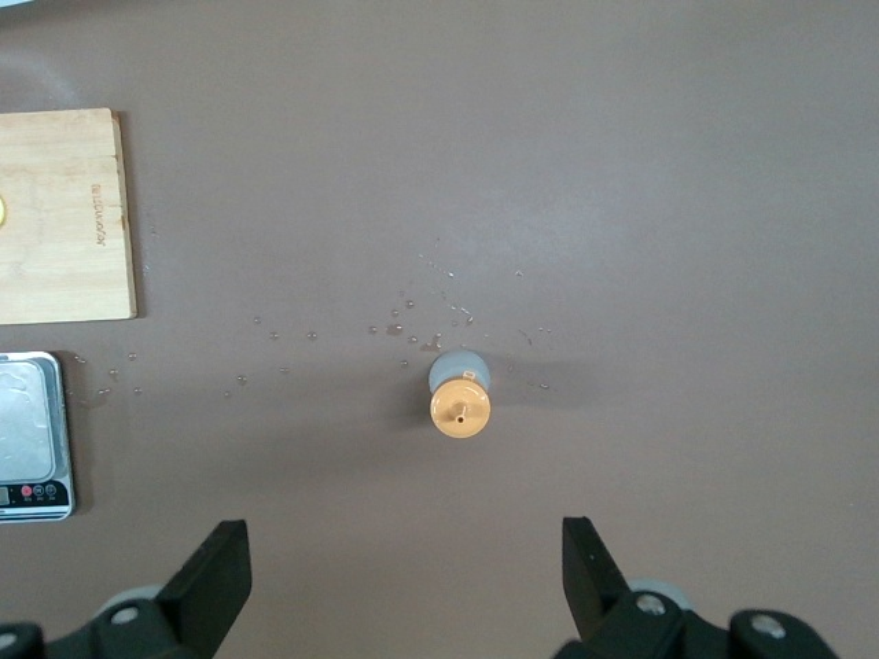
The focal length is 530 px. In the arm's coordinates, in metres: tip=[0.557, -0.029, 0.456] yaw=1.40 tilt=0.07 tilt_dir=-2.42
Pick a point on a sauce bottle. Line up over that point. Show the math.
Sauce bottle: pixel (459, 397)
Going straight down, the gripper lands at: (450, 355)
Offset right in the picture ≈ 0.012 m
Offset up in the picture ≈ -0.020 m
Picture right, in the arm's axes = (cos(yaw), sin(yaw)) = (cos(1.40), sin(1.40)) = (0.170, 0.985)
Picture up, in the arm's axes = (-sin(yaw), cos(yaw)) = (-0.985, 0.170)
Move = offset right × picture right + offset up × picture up = 0.012 × (0.170, 0.985) + (-0.020) × (-0.985, 0.170) = (0.022, 0.008) m
Goal = tip + move = (0.557, -0.029) + (0.022, 0.008) = (0.579, -0.021) m
Length of the move = √(0.022² + 0.008²) = 0.023 m
Lined up before the move (within 0.02 m)? 0.023 ≥ 0.02, so no
